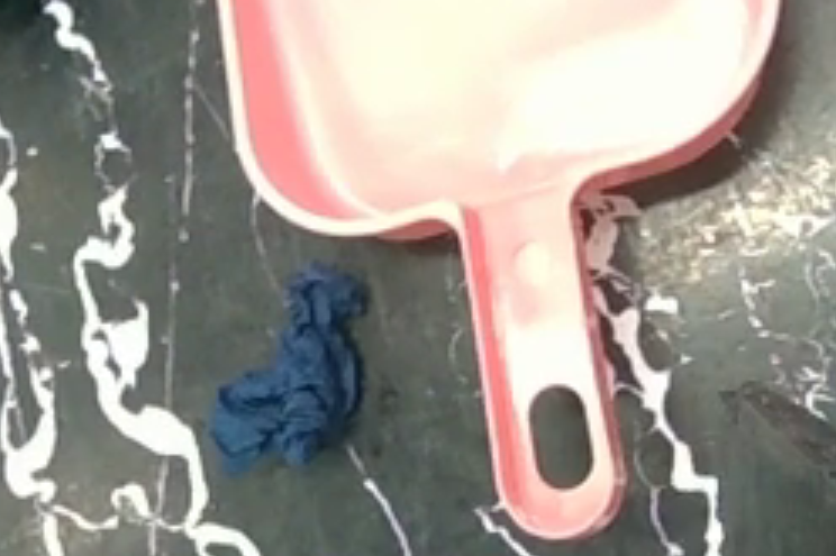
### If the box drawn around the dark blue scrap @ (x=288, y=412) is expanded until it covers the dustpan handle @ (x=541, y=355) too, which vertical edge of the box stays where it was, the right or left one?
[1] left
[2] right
[1]

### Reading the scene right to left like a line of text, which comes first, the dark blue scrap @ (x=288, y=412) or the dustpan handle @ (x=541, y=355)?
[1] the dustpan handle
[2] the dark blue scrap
[1]

